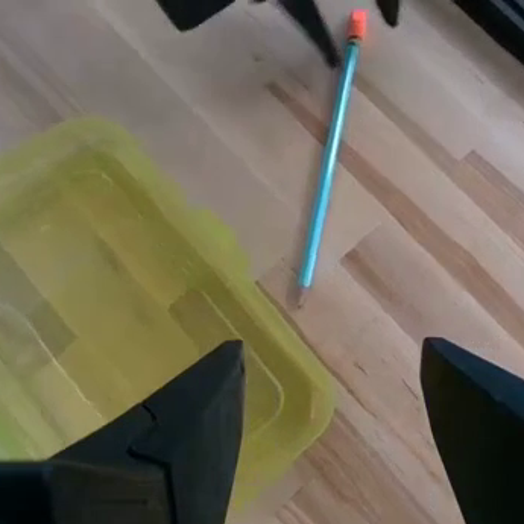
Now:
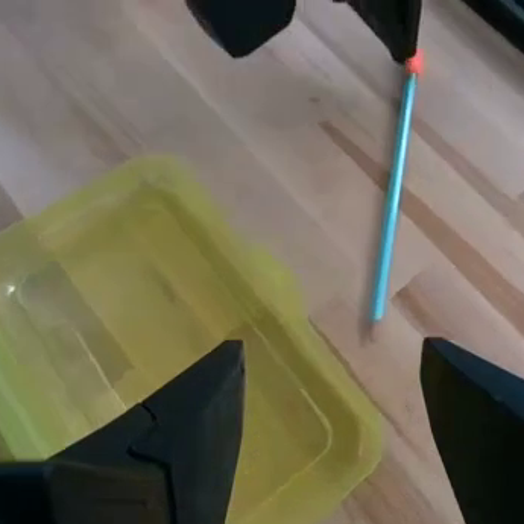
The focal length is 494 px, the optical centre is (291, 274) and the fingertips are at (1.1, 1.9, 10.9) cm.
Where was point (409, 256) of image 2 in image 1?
[357, 217]
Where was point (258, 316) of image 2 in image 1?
[205, 281]
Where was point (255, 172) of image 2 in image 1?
[199, 133]
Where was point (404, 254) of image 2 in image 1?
[352, 215]
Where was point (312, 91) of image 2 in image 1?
[256, 50]
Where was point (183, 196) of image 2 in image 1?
[124, 159]
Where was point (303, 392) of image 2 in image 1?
[253, 356]
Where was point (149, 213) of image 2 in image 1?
[87, 177]
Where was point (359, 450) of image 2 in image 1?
[311, 412]
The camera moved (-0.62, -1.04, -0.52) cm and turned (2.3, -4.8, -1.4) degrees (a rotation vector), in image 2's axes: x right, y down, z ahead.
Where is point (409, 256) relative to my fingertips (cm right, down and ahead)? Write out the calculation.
Same point in image 1: (357, 217)
Lens distortion: small
Without the rotation = (357, 217) rotated by (-2.3, 4.8, 1.4) degrees = (401, 238)
Disparity in y = 238 − 256 = -18 px
Pixels from centre = 238 − 274 = -36 px
Depth = (focal length × move down − pixels from centre × move ahead) ÷ disparity = (494 × (-1.04) − (-36) × (-0.52)) ÷ (-18) = (-513.76 − 18.72) ÷ (-18) = -532.48 ÷ (-18) = 29.6 cm
Right of the camera = (x − centre x) × depth ÷ focal length = (409 − 291) × 29.6 ÷ 494 = 7.1 cm
Down from the camera = (y − centre y) × depth ÷ focal length = (256 − 274) × 29.6 ÷ 494 = -1.1 cm
From the fingertips = (right, down, depth) − fingertips = (7.1, -1.1, 29.6) − (1.1, 1.9, 10.9) = (6.0, -3.0, 18.7) cm
Between the fingers? no
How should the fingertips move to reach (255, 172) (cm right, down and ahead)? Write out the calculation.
Same point in image 1: (199, 133)
Lens distortion: small
Without the rotation = (199, 133) rotated by (-2.3, 4.8, 1.4) degrees = (245, 154)
Disparity in y = 154 − 172 = -18 px
Pixels from centre = 154 − 274 = -120 px
Depth = (focal length × move down − pixels from centre × move ahead) ÷ disparity = (494 × (-1.04) − (-120) × (-0.52)) ÷ (-18) = (-513.76 − 62.4) ÷ (-18) = -576.16 ÷ (-18) = 32.0 cm
Right of the camera = (x − centre x) × depth ÷ focal length = (255 − 291) × 32.0 ÷ 494 = -2.3 cm
Down from the camera = (y − centre y) × depth ÷ focal length = (172 − 274) × 32.0 ÷ 494 = -6.6 cm
From the fingertips = (right, down, depth) − fingertips = (-2.3, -6.6, 32.0) − (1.1, 1.9, 10.9) = (-3.4, -8.5, 21.1) cm
Between the fingers? no
